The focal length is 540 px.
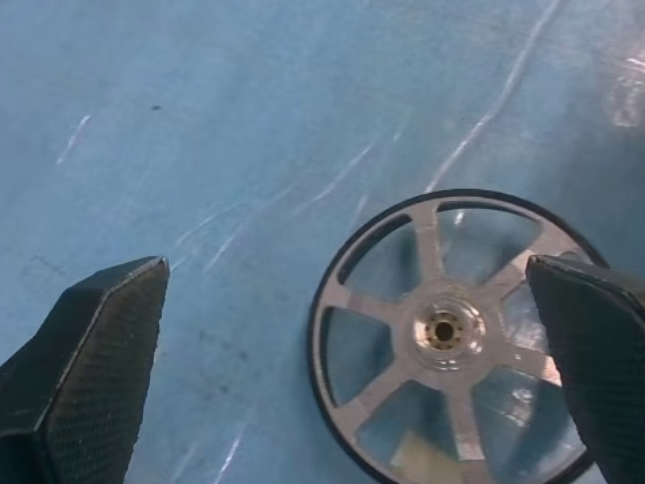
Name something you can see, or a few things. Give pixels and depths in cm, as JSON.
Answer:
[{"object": "spoked rotor", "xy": [454, 351], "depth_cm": 16.4}]

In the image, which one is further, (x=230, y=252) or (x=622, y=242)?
(x=230, y=252)

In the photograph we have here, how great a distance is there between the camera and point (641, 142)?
175 mm

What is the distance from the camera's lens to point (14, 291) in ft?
0.671

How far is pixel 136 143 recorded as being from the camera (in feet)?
0.692

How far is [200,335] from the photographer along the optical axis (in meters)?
0.186

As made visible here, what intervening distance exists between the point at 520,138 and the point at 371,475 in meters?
0.119

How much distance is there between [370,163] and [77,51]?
0.478 ft

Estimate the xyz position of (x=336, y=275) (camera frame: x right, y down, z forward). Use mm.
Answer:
(4, 11, 174)

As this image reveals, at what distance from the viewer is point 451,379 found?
163 millimetres

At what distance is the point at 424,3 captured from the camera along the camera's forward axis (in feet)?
0.665

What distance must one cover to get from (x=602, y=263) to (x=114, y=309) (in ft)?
0.472

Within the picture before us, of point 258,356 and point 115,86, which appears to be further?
point 115,86

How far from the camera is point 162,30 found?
22.3cm

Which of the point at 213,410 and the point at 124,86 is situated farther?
the point at 124,86

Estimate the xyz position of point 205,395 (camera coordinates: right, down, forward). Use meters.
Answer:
(-0.040, 0.052, 0.180)

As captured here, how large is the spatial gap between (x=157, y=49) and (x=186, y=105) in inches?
1.33

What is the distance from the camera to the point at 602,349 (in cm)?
8.3
